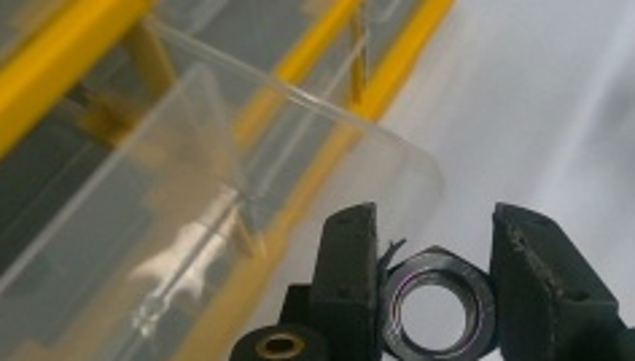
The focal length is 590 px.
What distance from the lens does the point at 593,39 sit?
42.5cm

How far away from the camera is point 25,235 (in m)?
0.250

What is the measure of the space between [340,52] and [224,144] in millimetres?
117

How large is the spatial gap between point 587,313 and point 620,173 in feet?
1.120

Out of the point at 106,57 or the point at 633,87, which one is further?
the point at 633,87

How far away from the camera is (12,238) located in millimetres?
244

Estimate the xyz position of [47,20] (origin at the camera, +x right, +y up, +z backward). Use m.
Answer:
(-0.067, 0.040, -0.158)

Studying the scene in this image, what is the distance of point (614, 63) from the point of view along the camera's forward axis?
0.412 meters

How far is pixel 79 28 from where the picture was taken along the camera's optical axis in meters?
0.160

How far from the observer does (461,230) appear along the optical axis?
1.170 ft

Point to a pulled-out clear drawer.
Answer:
[149, 246]

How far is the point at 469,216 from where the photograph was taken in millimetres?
361

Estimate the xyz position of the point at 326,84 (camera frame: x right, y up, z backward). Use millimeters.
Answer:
(6, 48, -301)

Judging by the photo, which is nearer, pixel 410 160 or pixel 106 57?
pixel 410 160

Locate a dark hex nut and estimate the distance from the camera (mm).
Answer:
(434,313), 330 mm

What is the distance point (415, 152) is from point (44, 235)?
96 millimetres

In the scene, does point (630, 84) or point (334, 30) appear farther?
point (630, 84)

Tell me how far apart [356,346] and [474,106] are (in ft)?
1.151

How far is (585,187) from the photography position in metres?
0.364
